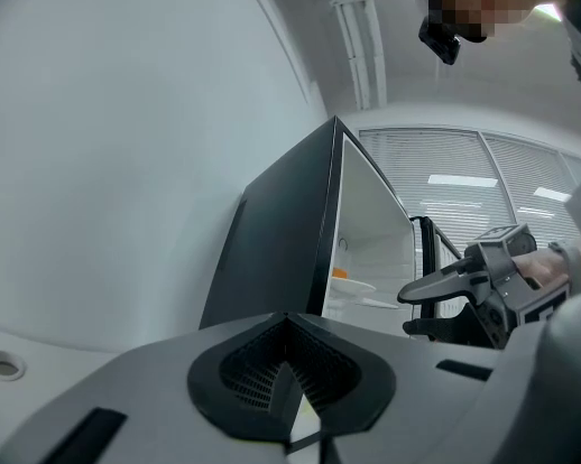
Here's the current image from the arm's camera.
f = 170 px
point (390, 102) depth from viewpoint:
132.1 centimetres
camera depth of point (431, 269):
38.0 centimetres
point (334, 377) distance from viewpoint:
6.4 centimetres
